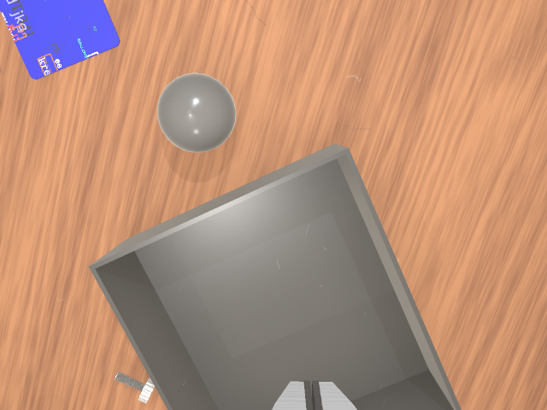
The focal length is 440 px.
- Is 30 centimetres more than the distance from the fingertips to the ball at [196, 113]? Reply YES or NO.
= YES
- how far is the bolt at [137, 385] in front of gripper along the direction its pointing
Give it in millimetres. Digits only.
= 98
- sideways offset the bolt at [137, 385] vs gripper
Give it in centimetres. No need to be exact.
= left: 10
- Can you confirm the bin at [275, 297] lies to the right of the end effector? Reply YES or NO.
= NO
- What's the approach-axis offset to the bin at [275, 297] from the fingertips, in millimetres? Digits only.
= 104
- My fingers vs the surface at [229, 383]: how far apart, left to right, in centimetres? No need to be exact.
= left: 4
